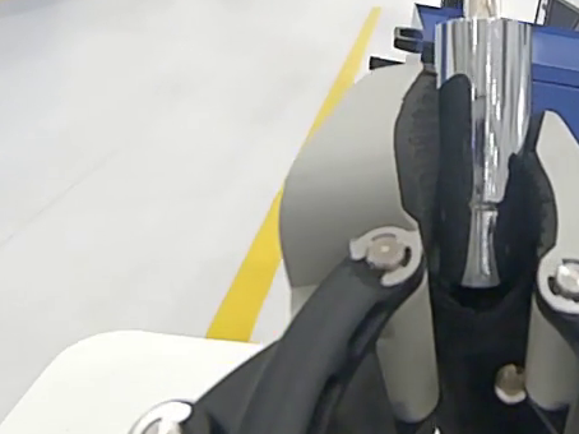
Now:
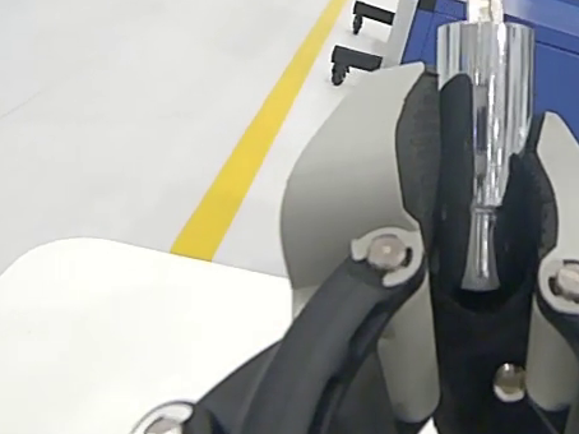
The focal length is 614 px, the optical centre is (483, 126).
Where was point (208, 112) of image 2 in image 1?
[237, 183]
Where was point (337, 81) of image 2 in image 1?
hidden
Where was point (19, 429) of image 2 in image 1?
out of view
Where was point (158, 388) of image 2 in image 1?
out of view
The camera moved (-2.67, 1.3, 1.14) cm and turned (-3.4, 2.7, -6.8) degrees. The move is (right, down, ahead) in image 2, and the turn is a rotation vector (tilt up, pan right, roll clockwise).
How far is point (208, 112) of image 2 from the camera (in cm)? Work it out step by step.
In image 1: (237, 183)
Lens distortion: small
Without the rotation = (237, 183) rotated by (3.4, -2.7, 6.8) degrees = (200, 116)
Shift in x = 200 − 208 = -8 px, too small to triangulate
Depth ≈ 207.7 cm
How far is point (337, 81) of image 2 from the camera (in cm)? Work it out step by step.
In image 1: hidden, so can't triangulate
Depth ≈ 267.0 cm
